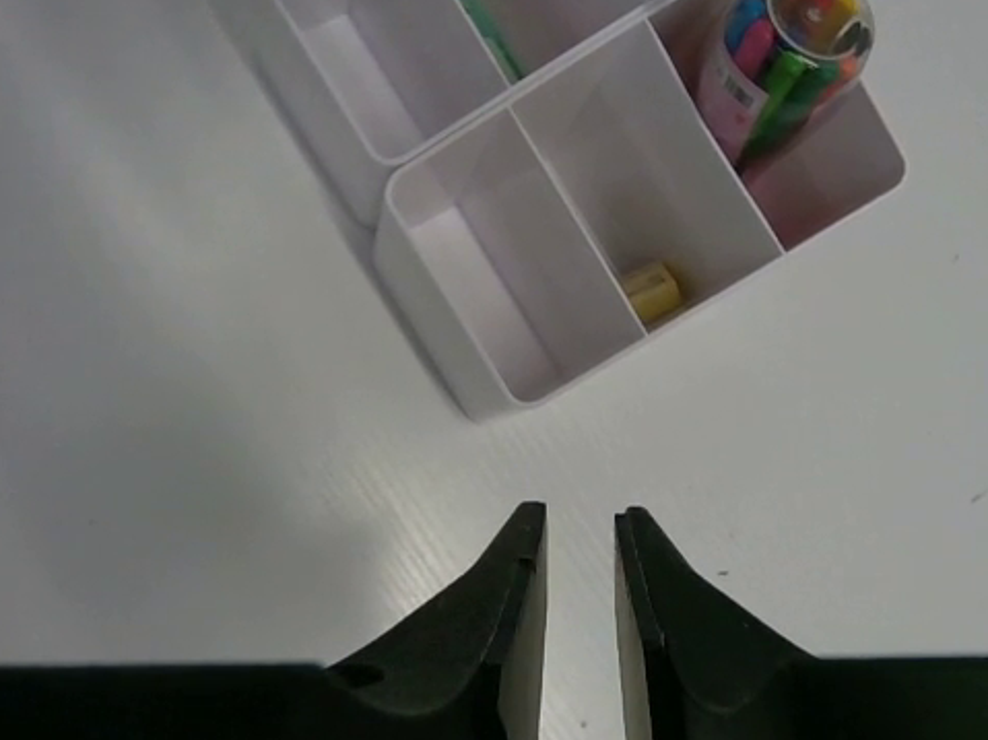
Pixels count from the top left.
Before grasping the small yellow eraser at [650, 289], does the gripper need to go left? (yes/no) No
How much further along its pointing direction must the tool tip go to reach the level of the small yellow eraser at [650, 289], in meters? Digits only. 0.166
